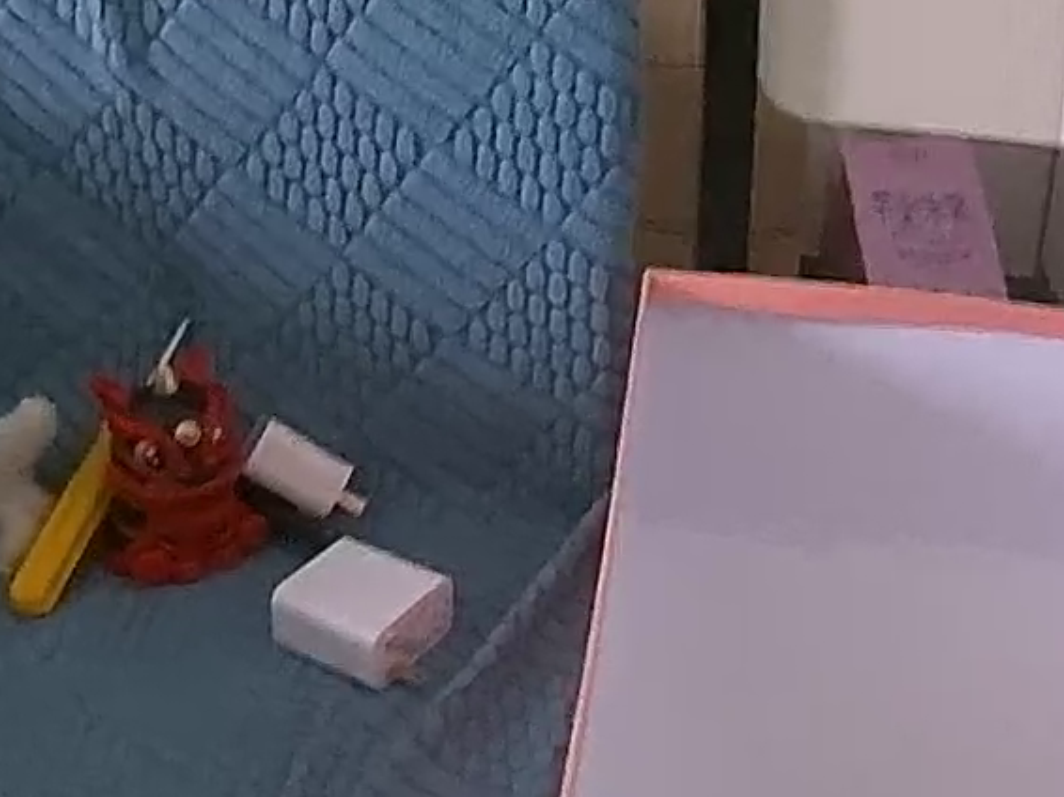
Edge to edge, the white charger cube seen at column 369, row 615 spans 6.0 cm.
